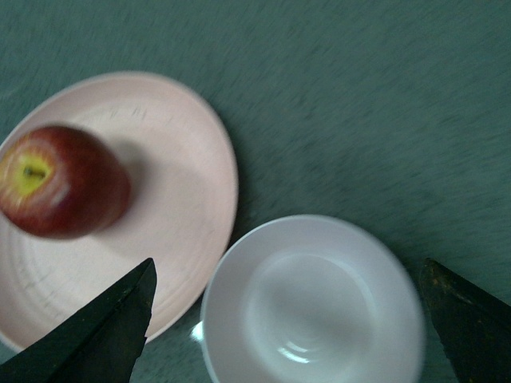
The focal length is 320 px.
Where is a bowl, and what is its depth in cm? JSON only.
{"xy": [311, 306], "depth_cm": 22.0}
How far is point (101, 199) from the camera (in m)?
0.214
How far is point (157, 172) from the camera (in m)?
0.270
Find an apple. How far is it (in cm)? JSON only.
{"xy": [60, 182], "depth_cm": 19.5}
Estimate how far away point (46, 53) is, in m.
0.346
